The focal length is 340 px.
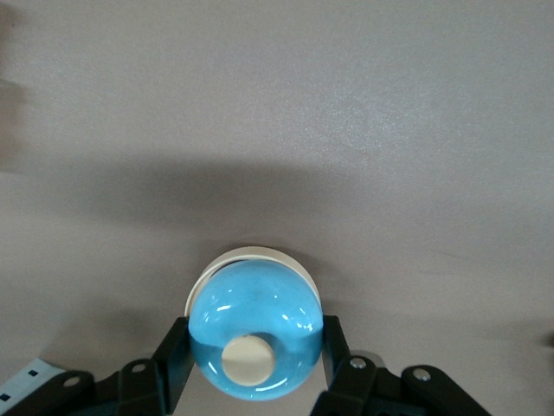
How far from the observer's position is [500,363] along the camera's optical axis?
177 mm

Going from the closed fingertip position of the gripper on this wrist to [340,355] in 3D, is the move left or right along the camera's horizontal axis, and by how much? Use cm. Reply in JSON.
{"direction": "right", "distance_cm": 3.3}

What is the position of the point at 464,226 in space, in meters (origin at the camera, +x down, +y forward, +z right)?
(0.009, 0.165, 0.092)

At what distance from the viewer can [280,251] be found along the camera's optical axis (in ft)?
0.526

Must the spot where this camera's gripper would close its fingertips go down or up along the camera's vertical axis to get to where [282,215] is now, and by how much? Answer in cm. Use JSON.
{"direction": "up", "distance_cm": 5.7}

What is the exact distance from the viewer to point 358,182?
163 mm

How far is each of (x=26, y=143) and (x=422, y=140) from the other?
0.192 meters

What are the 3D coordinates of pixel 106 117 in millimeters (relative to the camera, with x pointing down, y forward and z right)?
(-44, 160, -83)

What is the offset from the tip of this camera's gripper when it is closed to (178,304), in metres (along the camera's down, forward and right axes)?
(-0.010, 0.011, -0.042)

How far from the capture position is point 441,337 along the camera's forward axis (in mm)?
175

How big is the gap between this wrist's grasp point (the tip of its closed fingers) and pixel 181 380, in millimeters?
42

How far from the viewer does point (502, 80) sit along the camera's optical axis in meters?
0.154

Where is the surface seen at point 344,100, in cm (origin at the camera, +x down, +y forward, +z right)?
(-5.1, 15.6, 3.1)

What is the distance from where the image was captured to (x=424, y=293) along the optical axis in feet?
0.562

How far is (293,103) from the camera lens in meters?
0.157

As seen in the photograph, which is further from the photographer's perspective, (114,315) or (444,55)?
(114,315)

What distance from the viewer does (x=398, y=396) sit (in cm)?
10.3

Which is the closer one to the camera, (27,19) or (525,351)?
(27,19)

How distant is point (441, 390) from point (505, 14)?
0.159 meters

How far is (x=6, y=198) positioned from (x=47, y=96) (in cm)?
5.6

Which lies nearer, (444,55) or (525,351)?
(444,55)

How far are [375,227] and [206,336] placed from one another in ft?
0.307

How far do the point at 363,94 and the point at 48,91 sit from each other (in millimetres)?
149

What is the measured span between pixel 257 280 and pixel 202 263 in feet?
0.159

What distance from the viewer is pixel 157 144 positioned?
0.161 meters
